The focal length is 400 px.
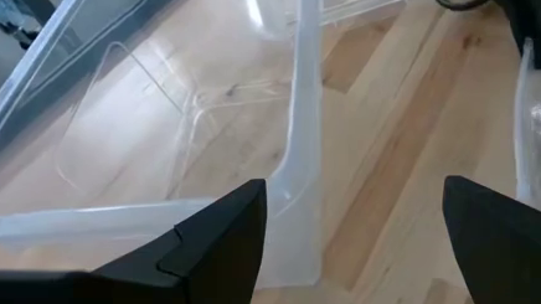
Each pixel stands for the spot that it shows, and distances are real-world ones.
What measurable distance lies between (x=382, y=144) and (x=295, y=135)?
0.172 meters

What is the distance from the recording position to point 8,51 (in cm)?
263.0

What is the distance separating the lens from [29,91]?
0.940 feet

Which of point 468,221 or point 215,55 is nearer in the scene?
point 468,221

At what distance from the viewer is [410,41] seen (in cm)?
39.9

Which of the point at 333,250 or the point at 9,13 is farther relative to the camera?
the point at 9,13

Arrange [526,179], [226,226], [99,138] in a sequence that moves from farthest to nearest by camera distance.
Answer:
[99,138], [526,179], [226,226]

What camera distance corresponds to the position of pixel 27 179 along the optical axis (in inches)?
17.15

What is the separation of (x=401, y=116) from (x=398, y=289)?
0.496 feet

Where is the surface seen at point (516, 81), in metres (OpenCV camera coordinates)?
(0.220, -0.063, 0.333)

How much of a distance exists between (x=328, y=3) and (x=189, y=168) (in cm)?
26.1

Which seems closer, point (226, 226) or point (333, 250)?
point (226, 226)

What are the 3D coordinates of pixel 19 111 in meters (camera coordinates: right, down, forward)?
(-0.165, -0.028, 0.281)

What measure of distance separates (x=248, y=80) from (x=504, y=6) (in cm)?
25.5

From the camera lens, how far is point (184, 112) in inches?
16.94

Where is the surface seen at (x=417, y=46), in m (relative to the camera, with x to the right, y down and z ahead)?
(0.151, -0.108, 0.392)

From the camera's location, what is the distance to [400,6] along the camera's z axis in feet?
1.430

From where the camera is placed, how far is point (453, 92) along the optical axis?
346 mm

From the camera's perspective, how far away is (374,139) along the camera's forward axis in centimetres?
34.2

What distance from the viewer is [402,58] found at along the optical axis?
15.26 inches

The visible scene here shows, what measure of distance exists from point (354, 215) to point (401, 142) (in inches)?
3.04

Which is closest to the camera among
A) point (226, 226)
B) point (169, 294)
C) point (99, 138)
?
point (169, 294)

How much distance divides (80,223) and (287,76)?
0.269 m
